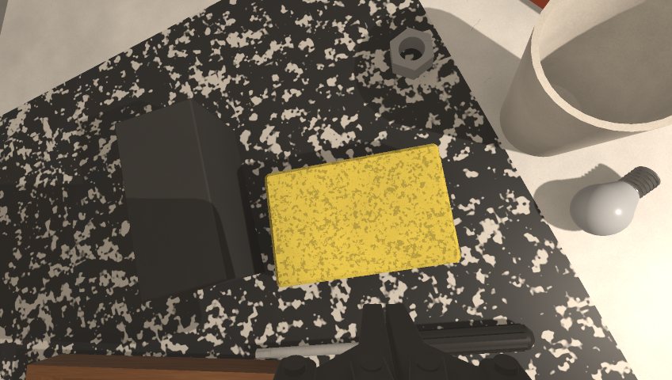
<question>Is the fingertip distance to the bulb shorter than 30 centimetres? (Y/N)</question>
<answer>Y</answer>
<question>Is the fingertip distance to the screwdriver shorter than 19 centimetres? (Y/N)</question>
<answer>Y</answer>
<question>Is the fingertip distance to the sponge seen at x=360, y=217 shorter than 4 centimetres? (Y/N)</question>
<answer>N</answer>
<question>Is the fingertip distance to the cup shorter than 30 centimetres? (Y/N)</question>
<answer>Y</answer>
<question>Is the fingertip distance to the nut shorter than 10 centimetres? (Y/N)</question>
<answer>N</answer>
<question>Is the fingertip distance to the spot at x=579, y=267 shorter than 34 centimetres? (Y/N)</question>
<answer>Y</answer>
